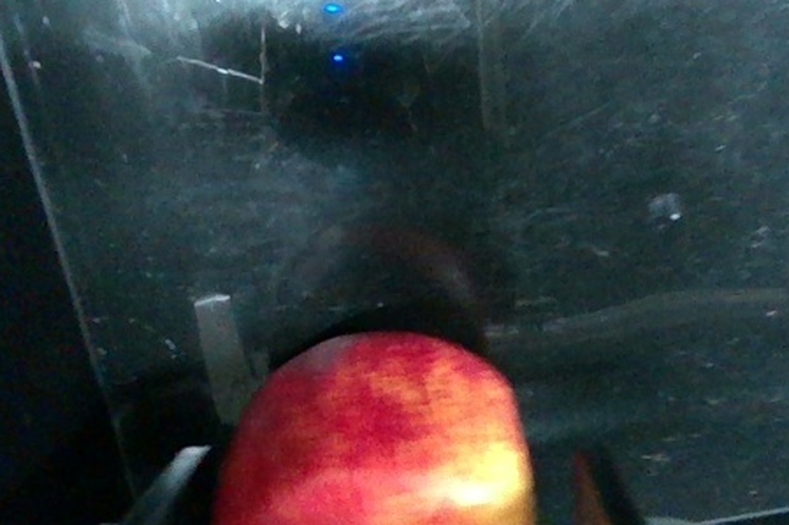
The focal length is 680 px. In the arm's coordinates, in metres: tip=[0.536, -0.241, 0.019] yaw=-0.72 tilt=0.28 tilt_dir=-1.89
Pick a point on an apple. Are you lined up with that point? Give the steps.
Apple: at (378, 485)
Spot straight below the gripper: (396, 466)
Gap right in the picture ≈ -0.004 m
Gap up in the picture ≈ 0.019 m, ignoring height (the point only appears below the landing spot because of the viewpoint)
Picture right, in the arm's axes = (cos(yaw), sin(yaw)) = (cos(-0.72), sin(-0.72)) = (0.752, -0.659)
Picture up, in the arm's axes = (-sin(yaw), cos(yaw)) = (0.659, 0.752)
Move = gap right × picture right + gap up × picture up = -0.004 × (0.752, -0.659) + 0.019 × (0.659, 0.752) = (0.010, 0.017) m
New position = tip + move = (0.536, -0.241) + (0.010, 0.017) = (0.546, -0.224) m
Length of the move = √(0.010² + 0.017²) = 0.01972 m
Lined up (within 0.02 m)? 0.01972 < 0.02, so yes
